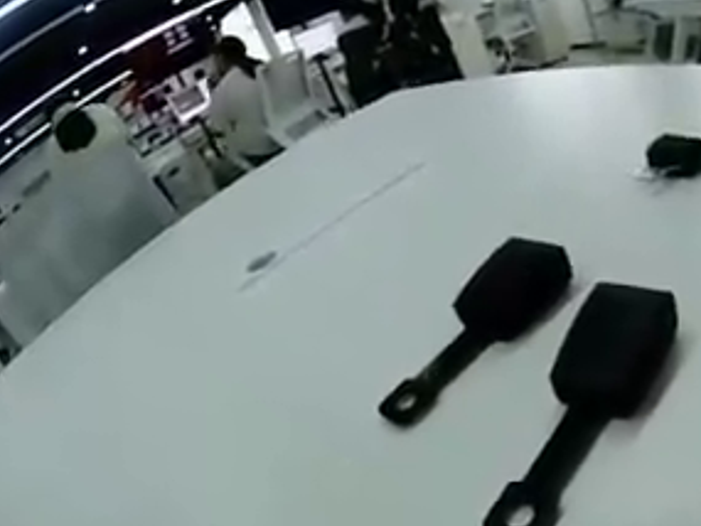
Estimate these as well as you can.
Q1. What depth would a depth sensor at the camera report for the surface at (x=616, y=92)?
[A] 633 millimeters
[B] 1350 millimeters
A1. A

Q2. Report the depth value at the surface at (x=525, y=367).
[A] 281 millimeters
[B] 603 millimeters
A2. A

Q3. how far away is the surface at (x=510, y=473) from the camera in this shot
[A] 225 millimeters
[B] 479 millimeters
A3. A

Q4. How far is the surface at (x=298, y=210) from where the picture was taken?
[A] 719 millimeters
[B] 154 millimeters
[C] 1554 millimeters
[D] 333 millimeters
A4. A

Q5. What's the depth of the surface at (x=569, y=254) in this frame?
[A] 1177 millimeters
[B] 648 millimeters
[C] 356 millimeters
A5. C

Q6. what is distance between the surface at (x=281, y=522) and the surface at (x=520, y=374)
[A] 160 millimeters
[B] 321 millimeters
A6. A

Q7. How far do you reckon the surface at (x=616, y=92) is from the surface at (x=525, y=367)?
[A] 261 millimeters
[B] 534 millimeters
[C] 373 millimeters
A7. B

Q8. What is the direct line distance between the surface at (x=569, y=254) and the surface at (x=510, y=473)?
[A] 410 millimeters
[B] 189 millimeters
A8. B

